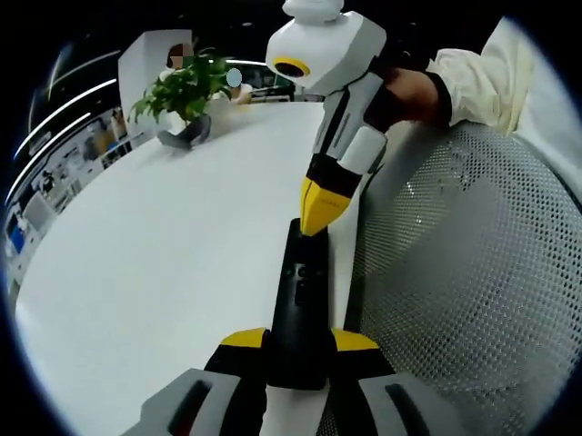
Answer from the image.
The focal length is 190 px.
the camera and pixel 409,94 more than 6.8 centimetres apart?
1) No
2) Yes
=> 2) Yes
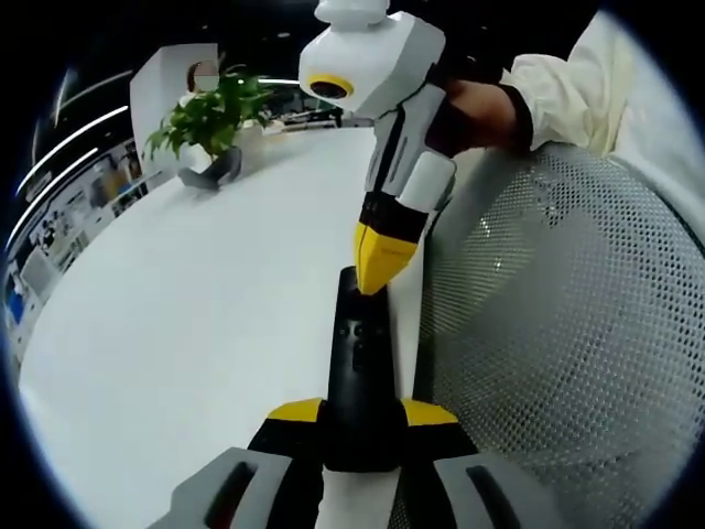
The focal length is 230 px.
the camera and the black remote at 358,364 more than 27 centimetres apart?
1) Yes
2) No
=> 2) No
